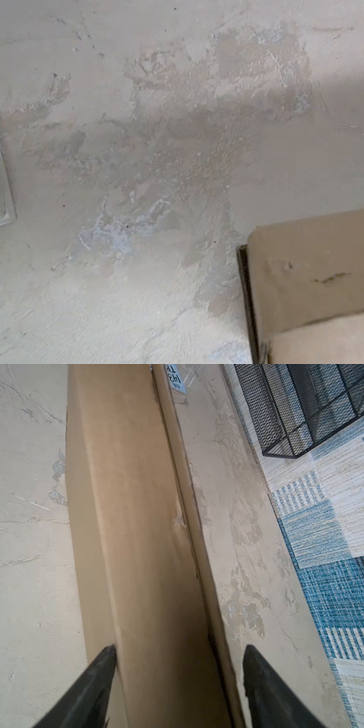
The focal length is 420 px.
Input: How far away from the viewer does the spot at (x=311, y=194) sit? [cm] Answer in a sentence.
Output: It's about 30.1 cm away.
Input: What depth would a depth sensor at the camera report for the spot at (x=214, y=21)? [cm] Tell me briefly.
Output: 35.3 cm or so.
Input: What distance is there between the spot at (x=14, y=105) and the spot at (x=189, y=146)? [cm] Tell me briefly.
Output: 13.6 cm or so.
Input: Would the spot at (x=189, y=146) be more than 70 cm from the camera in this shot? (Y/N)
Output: N
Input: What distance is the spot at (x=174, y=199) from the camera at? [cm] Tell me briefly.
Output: 31.7 cm, roughly.
